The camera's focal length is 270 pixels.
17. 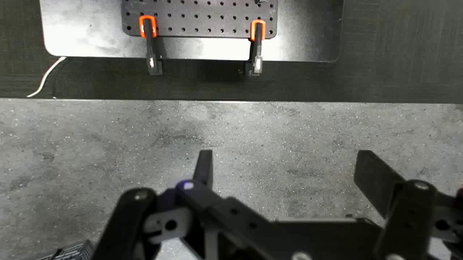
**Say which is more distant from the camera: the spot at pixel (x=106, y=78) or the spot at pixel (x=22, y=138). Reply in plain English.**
Between the spot at pixel (x=106, y=78) and the spot at pixel (x=22, y=138), the greater distance from the camera belongs to the spot at pixel (x=106, y=78).

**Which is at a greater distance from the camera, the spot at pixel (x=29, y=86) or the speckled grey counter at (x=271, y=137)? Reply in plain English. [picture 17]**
Given the spot at pixel (x=29, y=86) and the speckled grey counter at (x=271, y=137), the farther one from the lens is the spot at pixel (x=29, y=86).

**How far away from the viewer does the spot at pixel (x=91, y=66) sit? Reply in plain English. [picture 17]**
The distance from the camera to the spot at pixel (x=91, y=66) is 132.3 cm.

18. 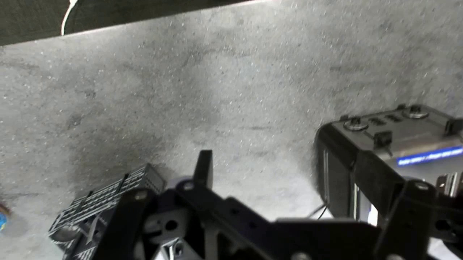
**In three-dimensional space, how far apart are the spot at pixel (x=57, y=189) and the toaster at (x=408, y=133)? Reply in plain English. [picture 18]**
Straight-line distance, the spot at pixel (x=57, y=189) to the toaster at (x=408, y=133): 79.4 cm.

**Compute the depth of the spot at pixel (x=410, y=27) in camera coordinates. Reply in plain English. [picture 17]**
The spot at pixel (x=410, y=27) lies at roughly 151.7 cm from the camera.

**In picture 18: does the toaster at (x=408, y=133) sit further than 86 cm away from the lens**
No.

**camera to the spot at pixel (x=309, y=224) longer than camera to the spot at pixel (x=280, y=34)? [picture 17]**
No.

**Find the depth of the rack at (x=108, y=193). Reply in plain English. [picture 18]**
Seen from the camera, the rack at (x=108, y=193) lies at a depth of 57.3 cm.

